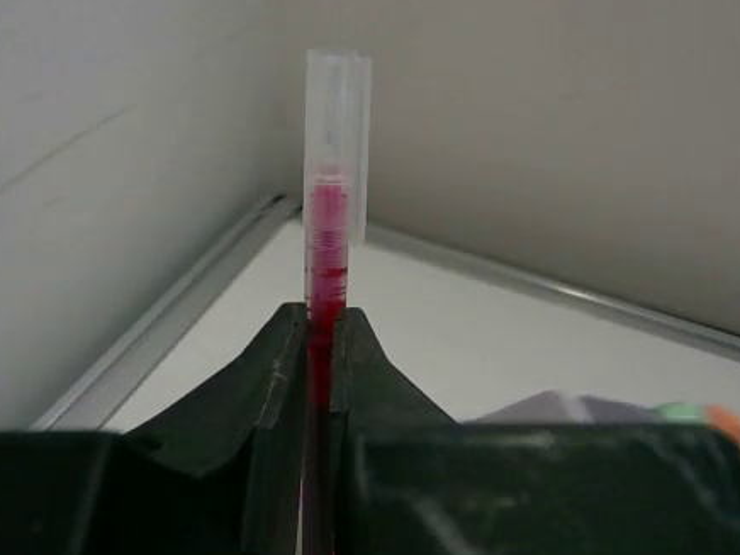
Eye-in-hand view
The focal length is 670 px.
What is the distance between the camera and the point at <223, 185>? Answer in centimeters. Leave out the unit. 62.3
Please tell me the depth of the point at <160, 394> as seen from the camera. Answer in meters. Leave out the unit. 0.456
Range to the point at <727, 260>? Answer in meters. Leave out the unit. 0.590
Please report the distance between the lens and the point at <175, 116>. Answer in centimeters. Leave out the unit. 52.4
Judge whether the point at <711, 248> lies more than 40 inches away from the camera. No
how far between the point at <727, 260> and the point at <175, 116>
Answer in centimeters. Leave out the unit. 48.8
